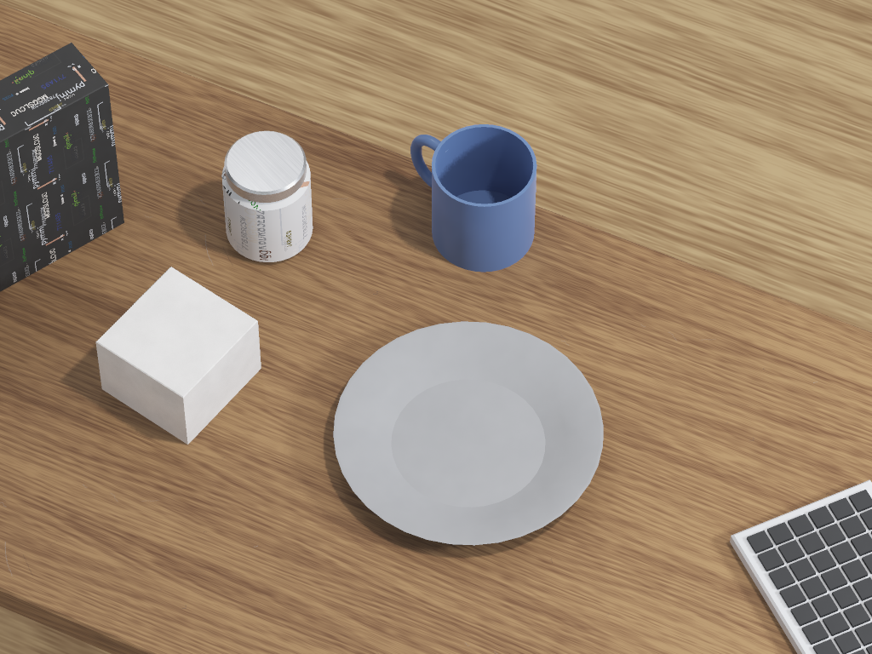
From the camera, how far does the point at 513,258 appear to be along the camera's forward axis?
3112 millimetres

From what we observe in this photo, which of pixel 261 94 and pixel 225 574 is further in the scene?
pixel 261 94

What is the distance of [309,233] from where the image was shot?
3121 millimetres

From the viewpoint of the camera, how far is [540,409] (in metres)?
3.023

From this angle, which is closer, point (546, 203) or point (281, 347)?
point (281, 347)

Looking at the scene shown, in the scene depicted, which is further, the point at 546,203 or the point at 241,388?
the point at 546,203

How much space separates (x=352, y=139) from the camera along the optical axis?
10.502ft

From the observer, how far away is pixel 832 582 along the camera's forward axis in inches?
114.55

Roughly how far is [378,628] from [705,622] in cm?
26.5

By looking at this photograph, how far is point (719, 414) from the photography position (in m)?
3.027

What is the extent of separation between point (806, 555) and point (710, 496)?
10.1 cm

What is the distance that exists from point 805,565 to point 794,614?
0.158ft

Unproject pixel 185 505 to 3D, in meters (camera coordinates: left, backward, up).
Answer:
(0.208, -2.973, -0.148)

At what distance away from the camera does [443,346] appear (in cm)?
305.0

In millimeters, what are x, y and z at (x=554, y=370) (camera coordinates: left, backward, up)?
(-100, -3033, -36)

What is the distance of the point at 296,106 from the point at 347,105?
2.36 inches

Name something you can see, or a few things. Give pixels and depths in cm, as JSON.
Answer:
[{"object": "jar", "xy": [267, 197], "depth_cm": 304.4}, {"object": "plate", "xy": [468, 433], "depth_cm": 301.1}]

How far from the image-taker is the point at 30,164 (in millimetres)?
3001
